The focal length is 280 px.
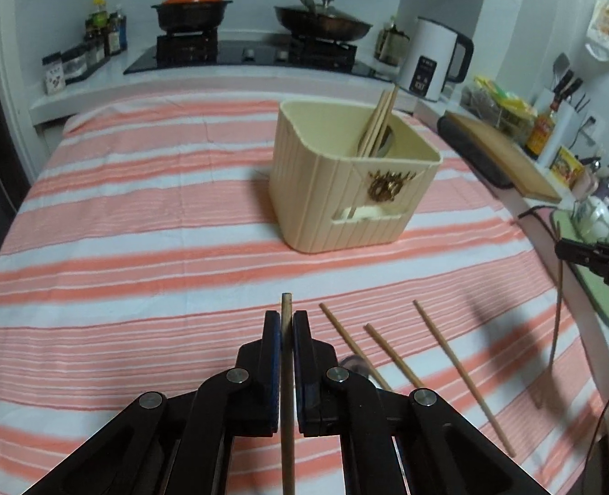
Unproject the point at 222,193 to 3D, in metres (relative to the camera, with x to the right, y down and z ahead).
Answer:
(-0.105, -0.069, 0.348)

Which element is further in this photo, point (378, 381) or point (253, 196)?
point (253, 196)

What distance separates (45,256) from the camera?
23.0cm

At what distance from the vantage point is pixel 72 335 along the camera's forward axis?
19.1cm

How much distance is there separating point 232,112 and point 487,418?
0.638m

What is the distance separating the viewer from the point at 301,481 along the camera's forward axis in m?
0.165

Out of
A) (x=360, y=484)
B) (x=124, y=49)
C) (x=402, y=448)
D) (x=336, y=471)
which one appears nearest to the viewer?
(x=360, y=484)

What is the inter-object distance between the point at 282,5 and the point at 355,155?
99.0cm

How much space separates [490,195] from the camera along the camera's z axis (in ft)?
1.626

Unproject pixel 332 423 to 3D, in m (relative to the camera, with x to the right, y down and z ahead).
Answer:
(0.009, 0.049, 0.067)

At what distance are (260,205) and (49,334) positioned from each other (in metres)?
0.292

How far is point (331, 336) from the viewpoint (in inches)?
10.11

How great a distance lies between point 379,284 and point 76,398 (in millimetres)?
330

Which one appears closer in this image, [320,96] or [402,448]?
[402,448]

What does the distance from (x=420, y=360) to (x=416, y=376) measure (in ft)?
0.058

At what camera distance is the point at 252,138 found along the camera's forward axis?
0.450 m

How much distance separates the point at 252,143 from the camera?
43.9 cm

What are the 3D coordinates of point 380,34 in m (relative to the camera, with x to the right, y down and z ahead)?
(0.370, -0.965, 0.982)

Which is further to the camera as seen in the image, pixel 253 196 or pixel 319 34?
pixel 319 34

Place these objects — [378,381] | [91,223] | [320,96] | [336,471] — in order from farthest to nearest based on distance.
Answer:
[320,96] → [91,223] → [378,381] → [336,471]

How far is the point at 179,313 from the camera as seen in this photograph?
23.8 centimetres

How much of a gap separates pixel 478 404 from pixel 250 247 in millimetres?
309

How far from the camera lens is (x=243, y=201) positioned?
34.6cm
